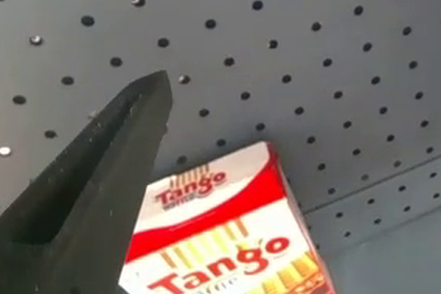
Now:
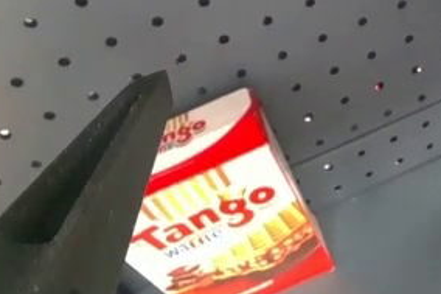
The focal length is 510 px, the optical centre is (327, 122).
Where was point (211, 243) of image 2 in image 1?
[227, 290]
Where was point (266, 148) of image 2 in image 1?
[284, 201]
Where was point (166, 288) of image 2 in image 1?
out of view
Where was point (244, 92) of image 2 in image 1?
[263, 145]
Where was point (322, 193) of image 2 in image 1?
[331, 240]
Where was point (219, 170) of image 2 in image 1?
[238, 221]
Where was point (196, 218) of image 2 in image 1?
[214, 266]
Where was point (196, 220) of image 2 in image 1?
[214, 268]
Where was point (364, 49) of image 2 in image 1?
[376, 104]
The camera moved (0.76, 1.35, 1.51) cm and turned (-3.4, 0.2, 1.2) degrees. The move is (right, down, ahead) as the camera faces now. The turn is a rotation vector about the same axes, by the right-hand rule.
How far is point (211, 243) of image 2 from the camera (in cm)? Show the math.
Match in image 1: (227, 290)
Lens distortion: small
Corrected for the turn = (227, 290) rotated by (3.4, -0.2, -1.2) degrees = (230, 259)
Shift in x = 230 - 211 = 19 px
Pixels from centre = 230 - 327 = -97 px
Depth = (focal length * move right - pixels from centre * move ahead) / shift = (510 * 0.76 - (-97) * 1.51) / 19 = (387.6 - (-146.47)) / 19 = 534.07 / 19 = 28.1 cm
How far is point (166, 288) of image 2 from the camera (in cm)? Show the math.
Match in image 1: out of view, so can't triangulate
Estimated depth: about 30.2 cm
